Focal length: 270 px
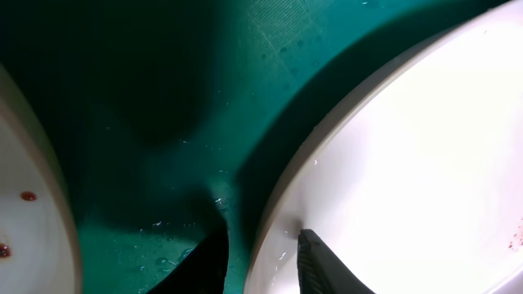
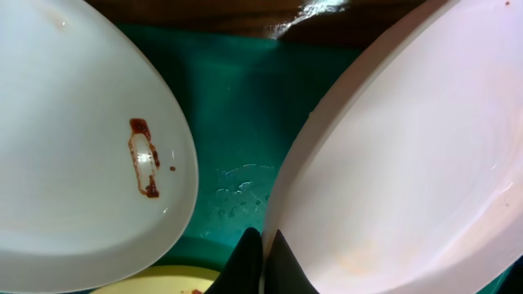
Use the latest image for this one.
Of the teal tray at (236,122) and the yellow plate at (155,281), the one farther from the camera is the yellow plate.
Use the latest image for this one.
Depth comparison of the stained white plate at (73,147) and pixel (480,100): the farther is the stained white plate at (73,147).
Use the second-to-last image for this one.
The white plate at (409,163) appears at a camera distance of 9.8 centimeters.
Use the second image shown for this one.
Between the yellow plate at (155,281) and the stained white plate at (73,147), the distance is 10.9 centimeters.
